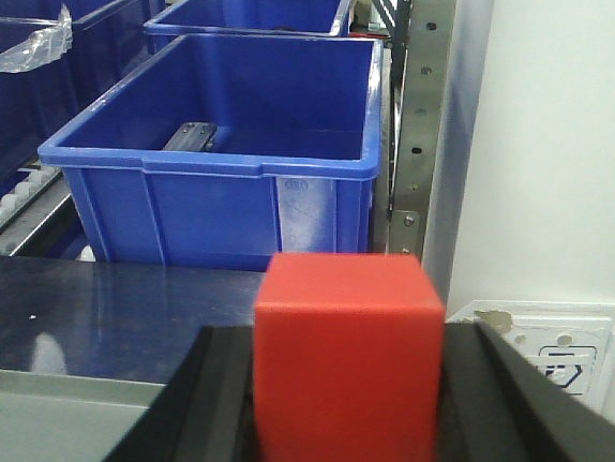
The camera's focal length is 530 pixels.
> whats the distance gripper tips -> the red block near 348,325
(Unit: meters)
0.035
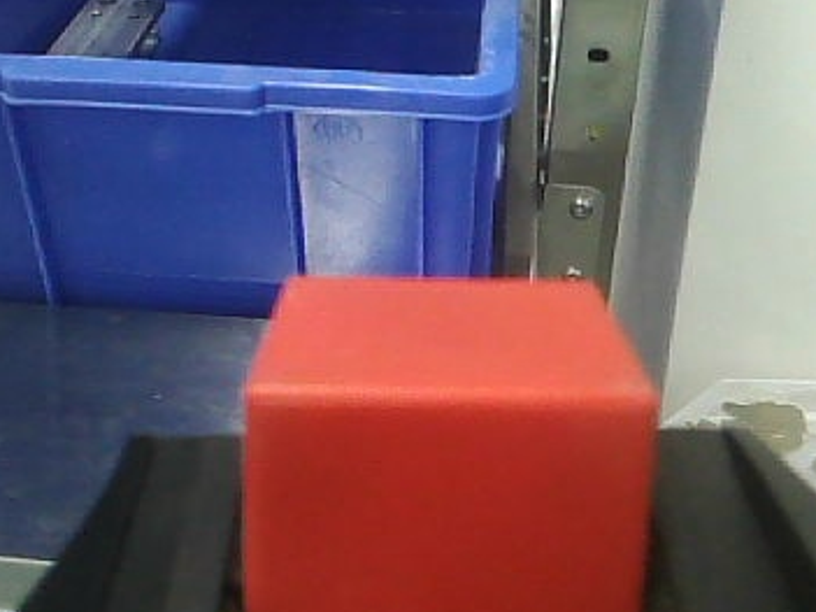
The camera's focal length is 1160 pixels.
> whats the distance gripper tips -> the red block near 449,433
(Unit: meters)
0.036
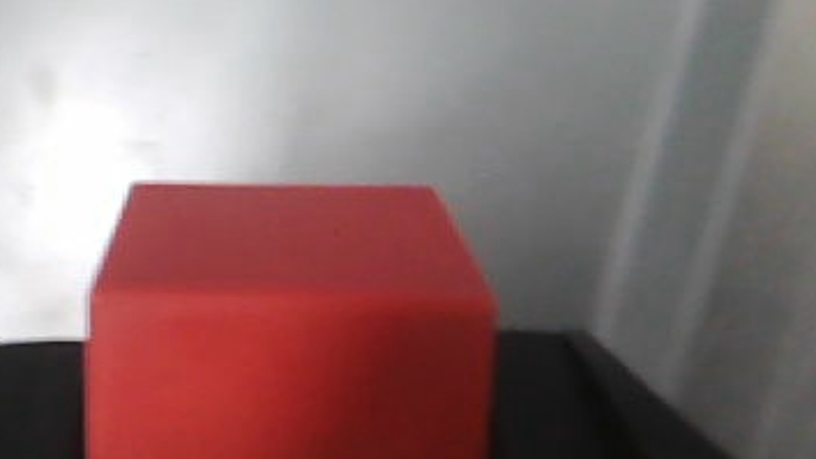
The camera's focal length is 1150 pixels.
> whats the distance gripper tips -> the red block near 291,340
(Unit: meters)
0.026
